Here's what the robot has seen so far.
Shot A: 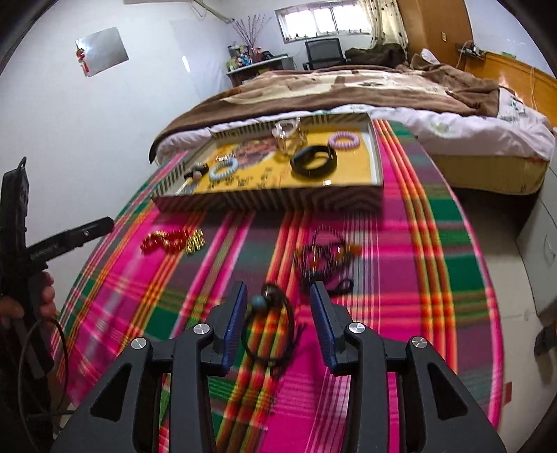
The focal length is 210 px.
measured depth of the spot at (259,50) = 201.9 cm
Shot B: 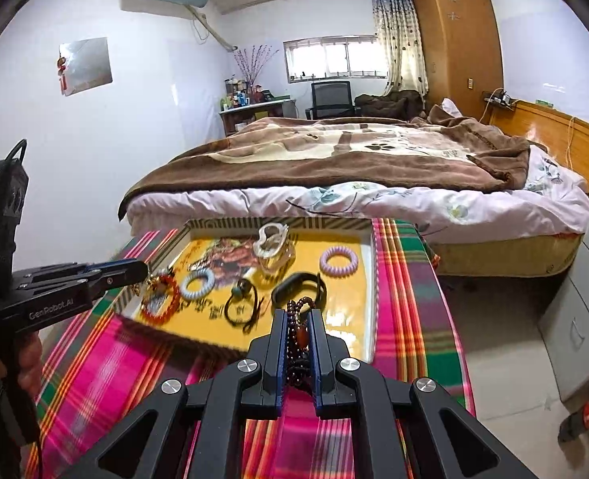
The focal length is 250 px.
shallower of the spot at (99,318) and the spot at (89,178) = The spot at (99,318)
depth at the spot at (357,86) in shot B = 227.1 cm
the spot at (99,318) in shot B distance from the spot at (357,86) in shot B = 286.0 cm
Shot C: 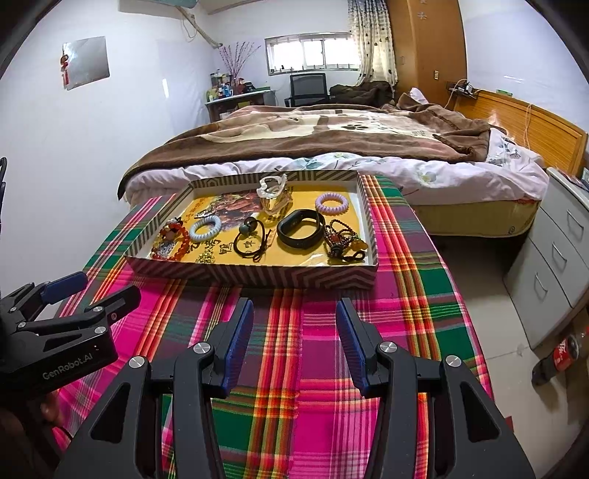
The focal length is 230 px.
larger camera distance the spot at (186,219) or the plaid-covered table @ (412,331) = The spot at (186,219)
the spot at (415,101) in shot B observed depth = 197.2 cm
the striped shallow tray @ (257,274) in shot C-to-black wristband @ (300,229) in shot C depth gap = 7.9 cm
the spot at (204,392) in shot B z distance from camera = 6.3 cm
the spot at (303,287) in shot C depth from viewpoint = 22.9 cm
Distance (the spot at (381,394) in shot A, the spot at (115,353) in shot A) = 24.6 cm
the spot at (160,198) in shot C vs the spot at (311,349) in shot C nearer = The spot at (311,349) in shot C
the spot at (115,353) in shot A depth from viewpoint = 15.3 cm
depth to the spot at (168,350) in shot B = 23.7 cm
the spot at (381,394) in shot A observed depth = 4.4 cm
